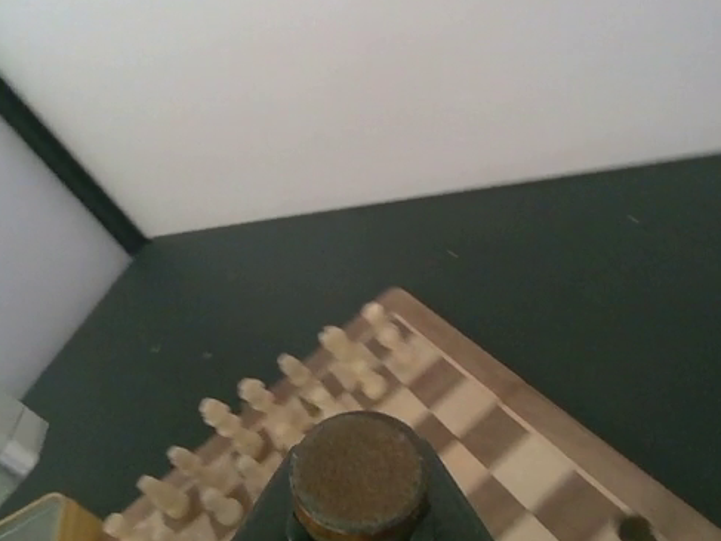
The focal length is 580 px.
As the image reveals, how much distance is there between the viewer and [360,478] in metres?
0.065

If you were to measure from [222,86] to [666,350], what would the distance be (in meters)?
0.478

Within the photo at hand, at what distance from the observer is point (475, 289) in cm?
44.8

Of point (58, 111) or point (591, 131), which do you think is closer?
point (591, 131)

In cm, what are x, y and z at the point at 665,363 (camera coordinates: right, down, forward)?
(17.5, 5.3, 33.5)

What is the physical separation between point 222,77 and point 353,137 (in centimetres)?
14.8

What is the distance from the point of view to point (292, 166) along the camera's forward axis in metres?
0.652

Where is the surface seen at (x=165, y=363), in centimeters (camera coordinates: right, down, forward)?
(-19.6, 9.3, 57.3)

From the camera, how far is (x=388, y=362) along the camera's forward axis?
1.310ft

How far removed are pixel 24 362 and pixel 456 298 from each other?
23.53 inches

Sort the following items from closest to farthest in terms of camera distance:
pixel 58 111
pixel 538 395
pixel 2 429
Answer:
pixel 2 429, pixel 538 395, pixel 58 111

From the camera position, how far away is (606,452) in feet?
0.946

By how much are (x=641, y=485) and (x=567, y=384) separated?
89 mm

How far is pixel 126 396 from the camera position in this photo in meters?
0.562

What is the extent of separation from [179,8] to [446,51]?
26.0 centimetres

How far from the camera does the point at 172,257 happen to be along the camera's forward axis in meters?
0.747

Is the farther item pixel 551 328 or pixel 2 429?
pixel 551 328

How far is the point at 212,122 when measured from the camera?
64.4cm

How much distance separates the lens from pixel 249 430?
1.302ft

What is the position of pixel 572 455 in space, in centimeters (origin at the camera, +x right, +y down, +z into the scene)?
(10.7, 9.4, 29.5)

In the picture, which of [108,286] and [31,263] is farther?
[108,286]

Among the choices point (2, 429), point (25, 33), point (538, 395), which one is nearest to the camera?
point (2, 429)

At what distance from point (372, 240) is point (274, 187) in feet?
0.608
